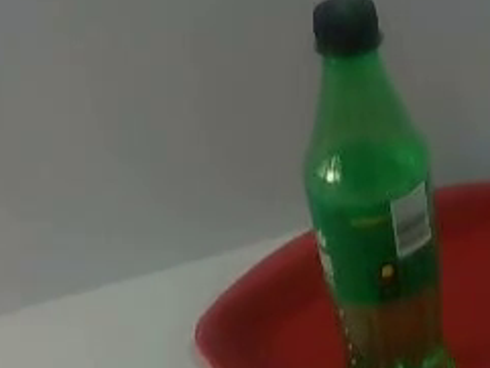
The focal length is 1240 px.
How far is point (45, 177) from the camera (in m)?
0.759
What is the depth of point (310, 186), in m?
0.592
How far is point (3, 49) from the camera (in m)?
0.704
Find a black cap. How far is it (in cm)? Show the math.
Position in the image: (348, 31)
Endpoints: (314, 26), (377, 26)
Size in pixels = 377 - 314 = 63 px
True size: about 2.7 cm
Distance = focal length * true size / size in pixels = 1240 * 2.7 / 63 = 53.1 cm
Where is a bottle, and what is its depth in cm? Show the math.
Position in the image: (366, 157)
Endpoints: (311, 220), (432, 206)
Size in pixels = sqrt((432 - 311)^2 + (220 - 206)^2) = 122 px
True size: about 5.9 cm
Distance = focal length * true size / size in pixels = 1240 * 5.9 / 122 = 60.0 cm
